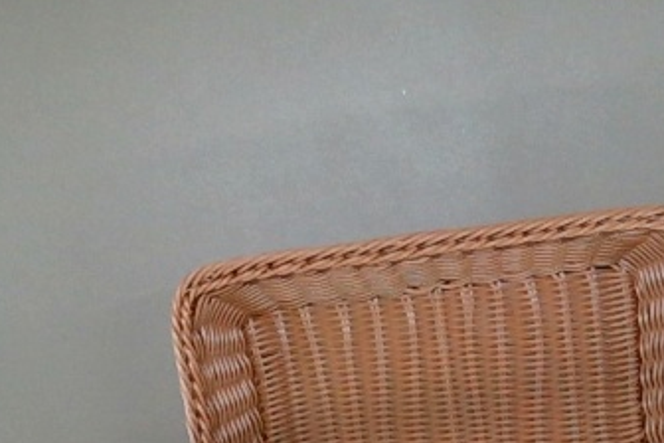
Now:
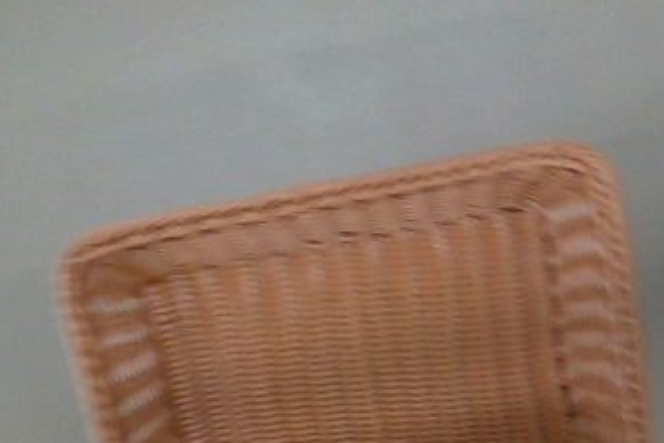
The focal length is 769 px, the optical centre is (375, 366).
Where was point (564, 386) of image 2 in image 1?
[645, 441]
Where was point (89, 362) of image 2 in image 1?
[194, 388]
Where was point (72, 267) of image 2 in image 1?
[188, 297]
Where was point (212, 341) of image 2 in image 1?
[307, 375]
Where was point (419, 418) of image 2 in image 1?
out of view
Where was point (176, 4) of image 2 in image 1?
[300, 59]
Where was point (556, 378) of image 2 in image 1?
[638, 433]
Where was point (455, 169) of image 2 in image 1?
[557, 226]
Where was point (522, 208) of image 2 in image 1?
[615, 267]
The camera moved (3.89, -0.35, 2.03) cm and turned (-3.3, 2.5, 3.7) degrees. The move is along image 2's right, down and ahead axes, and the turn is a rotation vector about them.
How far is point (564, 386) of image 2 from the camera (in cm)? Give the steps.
In image 1: (645, 441)
Lens distortion: small
Corrected for the turn = (645, 441) rotated by (3.3, -2.5, -3.7) degrees = (610, 380)
Shift in x = 610 - 564 = 46 px
Pixels from centre = 610 - 375 = 235 px
Depth = (focal length * move right - pixels from centre * move ahead) / shift = (769 * 3.89 - 235 * 2.03) / 46 = (2991.41 - 477.05) / 46 = 2514.36 / 46 = 54.7 cm
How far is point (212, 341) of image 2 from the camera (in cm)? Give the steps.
In image 1: (307, 375)
Lens distortion: small
Corrected for the turn = (307, 375) rotated by (3.3, -2.5, -3.7) degrees = (272, 336)
Shift in x = 272 - 212 = 60 px
Pixels from centre = 272 - 375 = -103 px
Depth = (focal length * move right - pixels from centre * move ahead) / shift = (769 * 3.89 - (-103) * 2.03) / 60 = (2991.41 - (-209.09)) / 60 = 3200.5 / 60 = 53.3 cm
